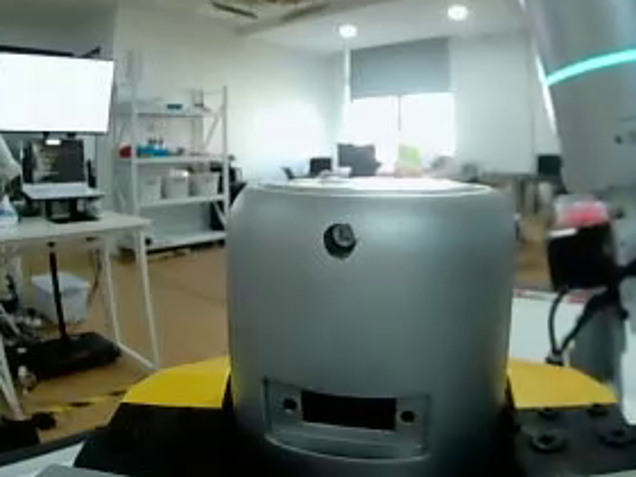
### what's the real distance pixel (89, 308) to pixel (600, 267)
326.9 cm.

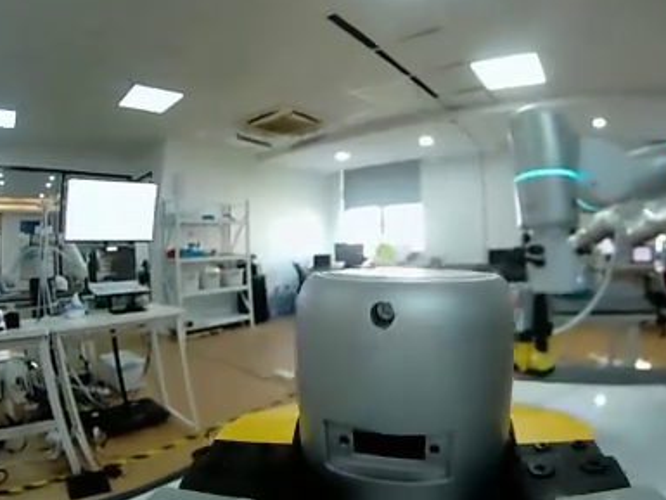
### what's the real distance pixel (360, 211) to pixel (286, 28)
382.4 cm.

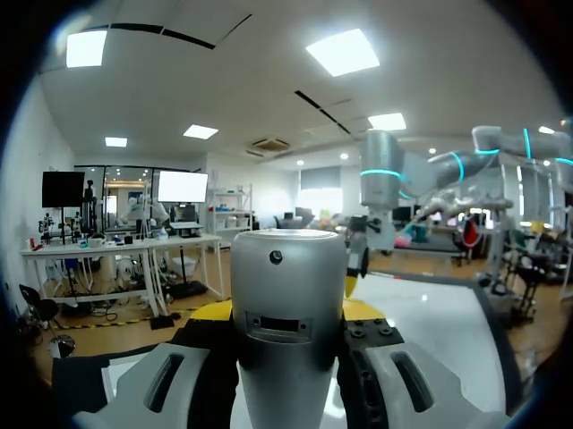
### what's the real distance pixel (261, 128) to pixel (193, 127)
132.2 cm.

